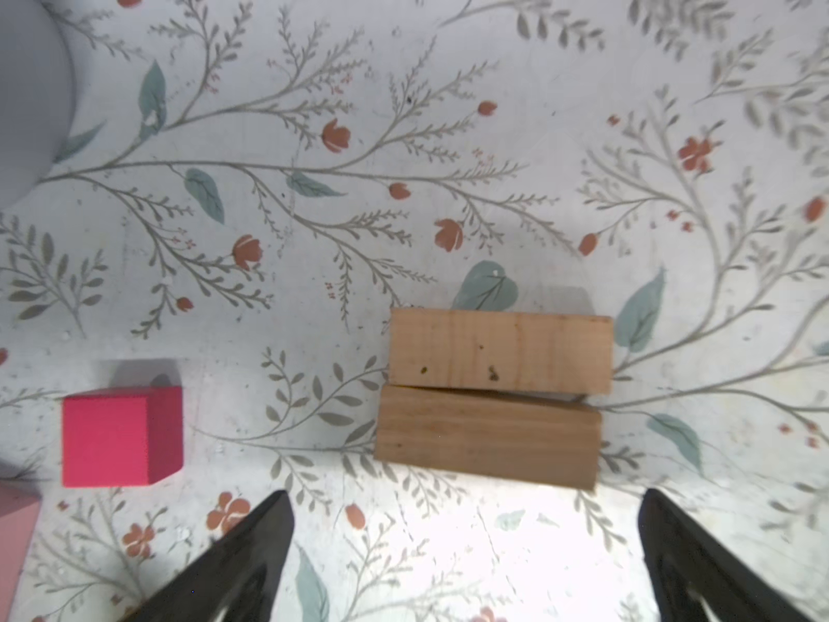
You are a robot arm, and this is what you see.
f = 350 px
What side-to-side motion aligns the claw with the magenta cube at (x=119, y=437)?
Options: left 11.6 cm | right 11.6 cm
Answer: left 11.6 cm
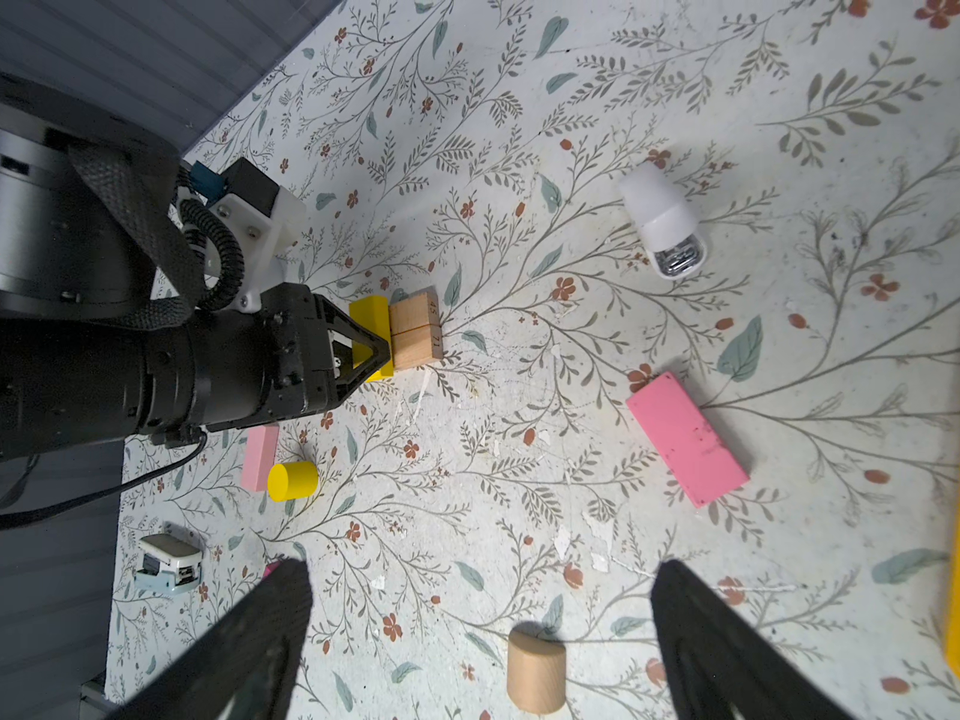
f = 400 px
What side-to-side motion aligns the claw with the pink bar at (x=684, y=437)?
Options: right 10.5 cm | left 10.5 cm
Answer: right 10.5 cm
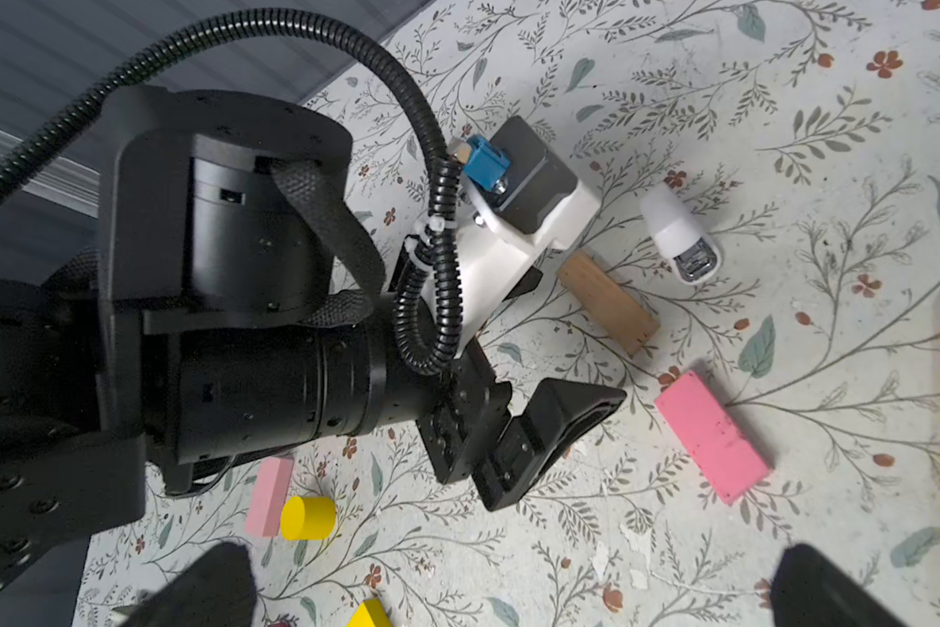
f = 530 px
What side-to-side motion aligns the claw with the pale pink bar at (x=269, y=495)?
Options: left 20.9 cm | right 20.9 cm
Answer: left 20.9 cm
